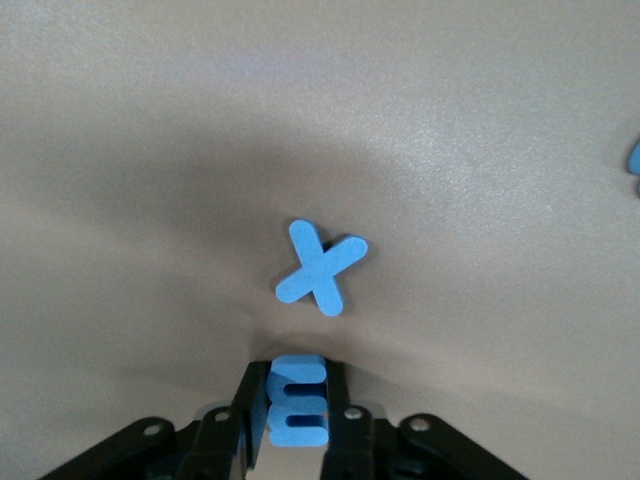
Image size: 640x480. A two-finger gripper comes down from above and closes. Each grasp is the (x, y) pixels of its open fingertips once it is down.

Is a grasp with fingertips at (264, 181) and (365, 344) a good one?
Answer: Yes

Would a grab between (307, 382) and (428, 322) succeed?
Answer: No

